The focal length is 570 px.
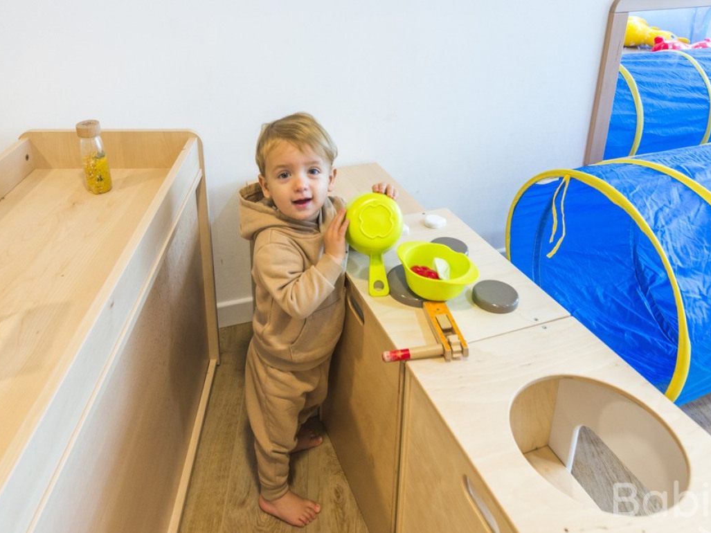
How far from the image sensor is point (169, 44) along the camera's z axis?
1.42 meters

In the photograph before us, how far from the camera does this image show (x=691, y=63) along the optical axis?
84.6 inches

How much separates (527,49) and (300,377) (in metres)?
1.27

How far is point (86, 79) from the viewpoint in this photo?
1.40 metres

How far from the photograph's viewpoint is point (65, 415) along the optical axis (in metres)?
0.65

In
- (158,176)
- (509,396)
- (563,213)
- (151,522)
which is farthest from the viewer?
(563,213)

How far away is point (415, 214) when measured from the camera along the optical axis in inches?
50.6

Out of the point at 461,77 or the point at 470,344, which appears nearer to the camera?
the point at 470,344

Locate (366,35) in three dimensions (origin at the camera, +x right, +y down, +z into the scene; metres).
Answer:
(0.03, -0.63, 1.57)

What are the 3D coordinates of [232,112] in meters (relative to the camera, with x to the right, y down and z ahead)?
(-0.33, -0.41, 1.54)

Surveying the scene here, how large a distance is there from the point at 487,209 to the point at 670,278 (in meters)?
0.86

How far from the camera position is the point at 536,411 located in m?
1.03

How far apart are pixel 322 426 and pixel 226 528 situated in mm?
355

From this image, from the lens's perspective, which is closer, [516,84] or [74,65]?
[74,65]

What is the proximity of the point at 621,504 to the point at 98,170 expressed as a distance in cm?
136

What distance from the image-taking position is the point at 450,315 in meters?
0.94

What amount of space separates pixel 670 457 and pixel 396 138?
1220 millimetres

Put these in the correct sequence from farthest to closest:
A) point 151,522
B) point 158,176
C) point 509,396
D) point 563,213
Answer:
1. point 563,213
2. point 158,176
3. point 151,522
4. point 509,396

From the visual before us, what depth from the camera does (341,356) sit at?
1.21 m

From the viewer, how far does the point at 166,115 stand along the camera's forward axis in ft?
4.90

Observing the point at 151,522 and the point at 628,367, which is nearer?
the point at 628,367

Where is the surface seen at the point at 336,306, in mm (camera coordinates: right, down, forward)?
(-37, 77, 1097)

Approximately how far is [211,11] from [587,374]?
3.90 feet
